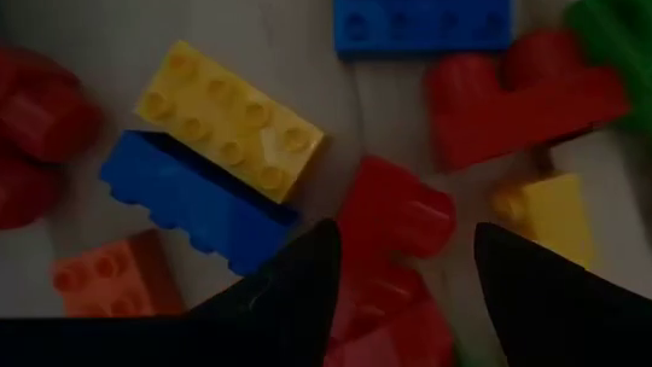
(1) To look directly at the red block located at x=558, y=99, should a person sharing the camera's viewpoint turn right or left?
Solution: right
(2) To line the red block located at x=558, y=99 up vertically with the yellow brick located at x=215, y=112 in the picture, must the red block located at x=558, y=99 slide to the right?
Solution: no
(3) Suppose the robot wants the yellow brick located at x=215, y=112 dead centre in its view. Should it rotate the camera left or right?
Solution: left
